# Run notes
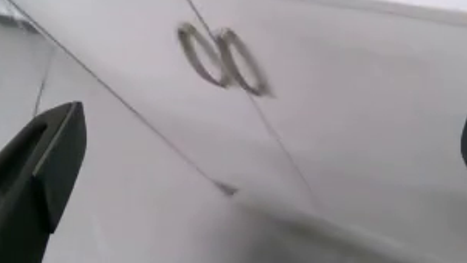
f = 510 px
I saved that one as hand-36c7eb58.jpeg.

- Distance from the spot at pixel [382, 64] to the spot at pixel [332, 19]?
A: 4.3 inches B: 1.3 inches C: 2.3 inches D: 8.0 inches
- C: 2.3 inches
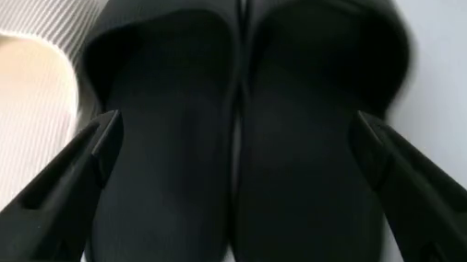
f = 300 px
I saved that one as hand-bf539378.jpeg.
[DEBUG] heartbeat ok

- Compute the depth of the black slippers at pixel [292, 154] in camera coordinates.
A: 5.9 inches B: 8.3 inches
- B: 8.3 inches
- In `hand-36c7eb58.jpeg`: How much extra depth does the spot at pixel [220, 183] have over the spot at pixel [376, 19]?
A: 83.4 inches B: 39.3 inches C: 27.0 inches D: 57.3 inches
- C: 27.0 inches
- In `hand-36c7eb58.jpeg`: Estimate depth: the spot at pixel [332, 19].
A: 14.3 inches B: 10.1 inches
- A: 14.3 inches
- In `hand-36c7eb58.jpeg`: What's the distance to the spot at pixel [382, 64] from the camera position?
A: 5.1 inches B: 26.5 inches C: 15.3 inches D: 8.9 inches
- C: 15.3 inches
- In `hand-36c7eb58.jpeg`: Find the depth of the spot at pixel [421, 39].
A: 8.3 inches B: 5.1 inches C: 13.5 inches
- C: 13.5 inches
